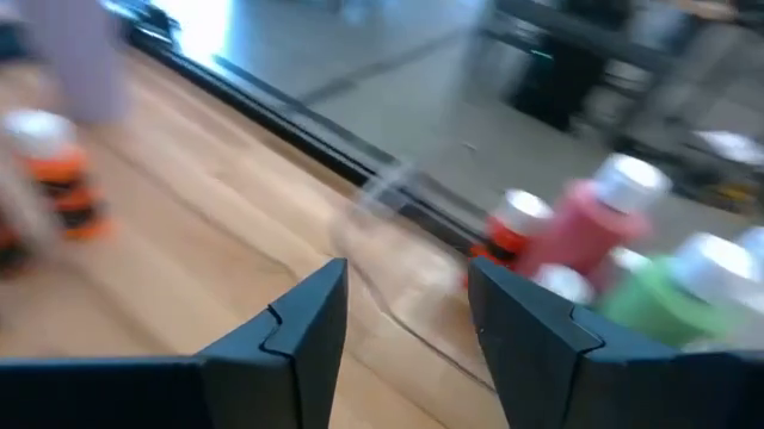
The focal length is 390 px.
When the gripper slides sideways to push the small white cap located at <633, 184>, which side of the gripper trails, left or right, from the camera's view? left
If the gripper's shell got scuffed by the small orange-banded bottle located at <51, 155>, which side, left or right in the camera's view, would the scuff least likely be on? right
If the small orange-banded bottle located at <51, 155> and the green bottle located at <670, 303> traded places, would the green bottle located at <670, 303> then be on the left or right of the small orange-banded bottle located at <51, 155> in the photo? left
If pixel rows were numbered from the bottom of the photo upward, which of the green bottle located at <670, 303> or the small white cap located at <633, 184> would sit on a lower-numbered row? the green bottle
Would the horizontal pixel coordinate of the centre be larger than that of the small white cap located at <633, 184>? no
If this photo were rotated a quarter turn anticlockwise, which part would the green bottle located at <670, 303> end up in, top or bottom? top
